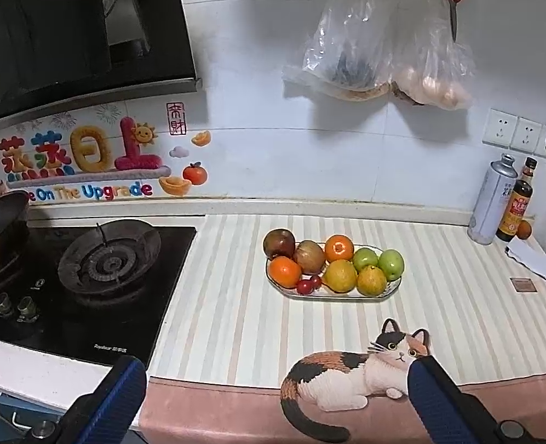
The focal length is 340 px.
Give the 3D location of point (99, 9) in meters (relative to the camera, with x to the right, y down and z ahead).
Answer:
(-0.261, -0.336, 0.390)

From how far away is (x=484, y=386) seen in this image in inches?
18.03

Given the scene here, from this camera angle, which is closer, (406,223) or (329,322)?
(329,322)

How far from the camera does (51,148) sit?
2.568 ft

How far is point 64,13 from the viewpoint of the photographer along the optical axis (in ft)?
1.249

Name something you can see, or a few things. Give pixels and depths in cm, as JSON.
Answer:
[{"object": "lone small orange fruit", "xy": [523, 230], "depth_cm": 77.6}, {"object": "gas stove", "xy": [75, 289], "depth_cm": 60.2}, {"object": "oval plate", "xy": [388, 292], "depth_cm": 61.3}]

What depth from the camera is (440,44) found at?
1.702ft

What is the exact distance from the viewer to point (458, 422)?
71mm

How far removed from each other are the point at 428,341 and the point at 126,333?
1.864 feet

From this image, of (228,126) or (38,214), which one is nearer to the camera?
(228,126)

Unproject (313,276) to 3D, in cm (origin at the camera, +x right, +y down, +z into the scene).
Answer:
(8.0, 10.7, 65.5)

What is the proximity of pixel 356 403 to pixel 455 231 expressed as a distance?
0.591 metres

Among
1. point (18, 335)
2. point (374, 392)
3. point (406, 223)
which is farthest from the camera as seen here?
point (406, 223)

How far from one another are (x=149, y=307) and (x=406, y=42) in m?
0.730

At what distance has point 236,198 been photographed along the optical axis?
0.865 m

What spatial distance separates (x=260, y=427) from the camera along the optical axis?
1.415 ft

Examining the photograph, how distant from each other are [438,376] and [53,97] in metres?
0.833

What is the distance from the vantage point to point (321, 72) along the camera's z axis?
21.22 inches
